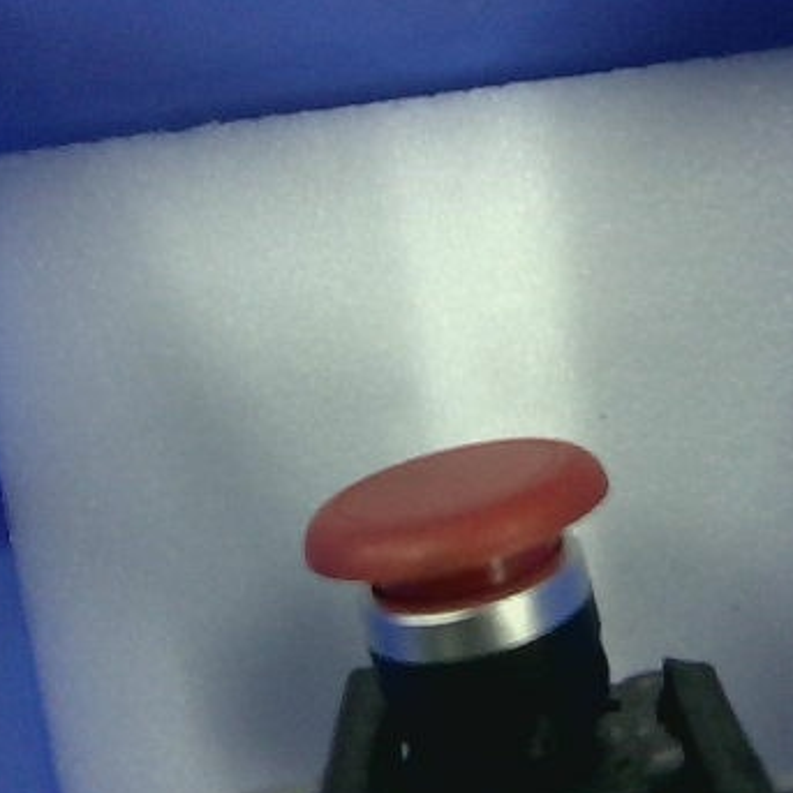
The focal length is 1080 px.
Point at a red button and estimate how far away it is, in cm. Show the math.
Position in the image: (456, 528)
Edge pixels: (306, 557), (603, 498)
Apparent size = √((603 - 306)² + (557 - 498)²) = 303 px
Physical size ≈ 4.0 cm
Distance = focal length · physical size / apparent size = 1080 · 4.0 / 303 = 14.3 cm
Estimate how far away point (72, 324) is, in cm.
17.3
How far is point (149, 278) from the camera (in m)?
0.172
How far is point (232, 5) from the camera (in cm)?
14.5
